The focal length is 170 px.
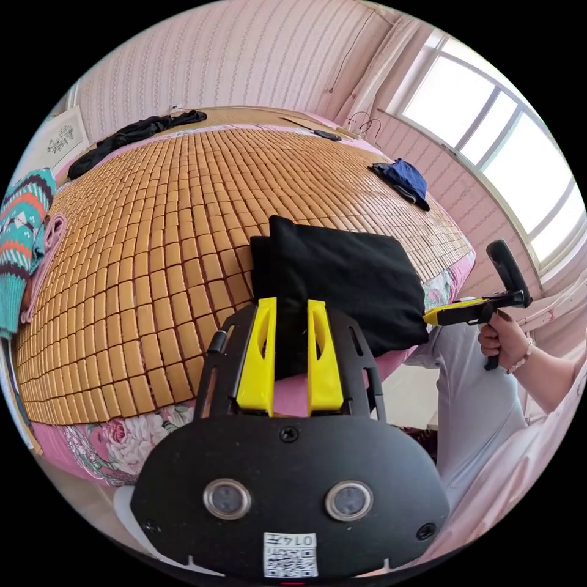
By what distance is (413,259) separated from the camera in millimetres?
386

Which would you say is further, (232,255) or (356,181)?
(356,181)

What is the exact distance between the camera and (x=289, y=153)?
0.489m

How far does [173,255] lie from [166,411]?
214 mm

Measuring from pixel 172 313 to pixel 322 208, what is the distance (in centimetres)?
36.9

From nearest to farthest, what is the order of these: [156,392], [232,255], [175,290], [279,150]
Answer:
[156,392]
[175,290]
[232,255]
[279,150]

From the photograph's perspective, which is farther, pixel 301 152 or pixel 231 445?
pixel 301 152

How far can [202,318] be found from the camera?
0.199m

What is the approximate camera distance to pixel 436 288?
1.255 ft

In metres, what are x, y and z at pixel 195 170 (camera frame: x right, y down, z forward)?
(-0.260, -0.335, 0.330)

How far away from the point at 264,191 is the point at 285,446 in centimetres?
43.7

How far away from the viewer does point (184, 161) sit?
13.49 inches

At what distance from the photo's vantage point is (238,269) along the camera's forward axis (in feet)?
0.791

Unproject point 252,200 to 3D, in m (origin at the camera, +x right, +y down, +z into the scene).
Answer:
(-0.092, -0.210, 0.324)

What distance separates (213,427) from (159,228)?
0.330 metres

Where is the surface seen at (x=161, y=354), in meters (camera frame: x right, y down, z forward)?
(-0.164, 0.067, 0.165)

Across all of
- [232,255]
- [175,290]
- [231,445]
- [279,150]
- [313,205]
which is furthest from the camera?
[279,150]

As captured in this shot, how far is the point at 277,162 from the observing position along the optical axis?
0.437 metres

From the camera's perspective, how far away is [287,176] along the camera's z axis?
410 mm

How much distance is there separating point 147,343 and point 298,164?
0.608 meters

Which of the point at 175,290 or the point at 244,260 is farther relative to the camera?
the point at 244,260

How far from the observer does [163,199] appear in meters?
0.265

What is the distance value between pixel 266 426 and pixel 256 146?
729 millimetres
